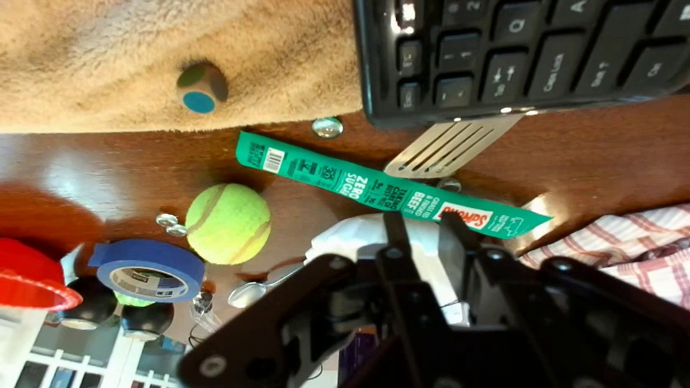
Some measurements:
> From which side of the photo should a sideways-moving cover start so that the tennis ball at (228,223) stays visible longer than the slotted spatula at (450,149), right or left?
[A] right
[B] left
A
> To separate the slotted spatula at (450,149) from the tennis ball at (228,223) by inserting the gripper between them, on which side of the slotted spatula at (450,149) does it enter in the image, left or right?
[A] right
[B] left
B
